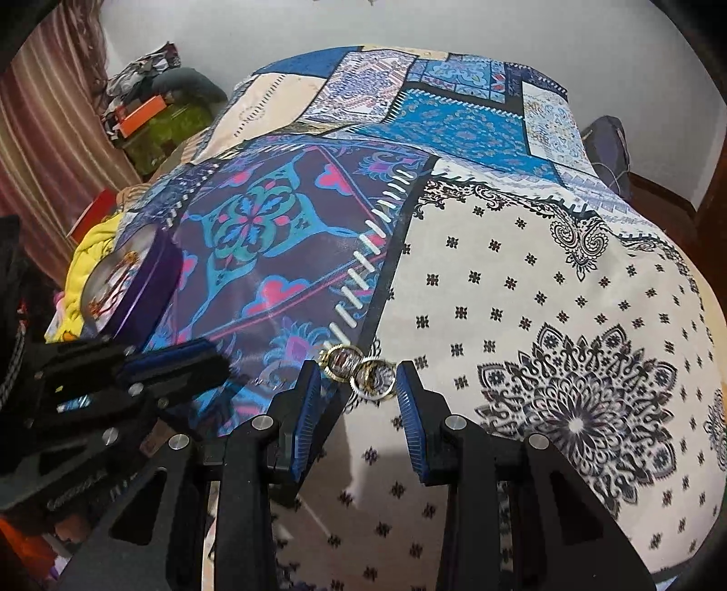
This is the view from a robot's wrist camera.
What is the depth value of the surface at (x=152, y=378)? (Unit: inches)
3.8 inches
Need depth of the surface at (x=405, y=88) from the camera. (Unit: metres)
0.401 metres
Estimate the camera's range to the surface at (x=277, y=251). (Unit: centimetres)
16.3 centimetres
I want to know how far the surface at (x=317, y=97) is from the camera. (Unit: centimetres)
45.0 centimetres
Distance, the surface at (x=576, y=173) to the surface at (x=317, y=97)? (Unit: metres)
0.479 metres
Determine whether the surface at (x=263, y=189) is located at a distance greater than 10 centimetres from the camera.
yes
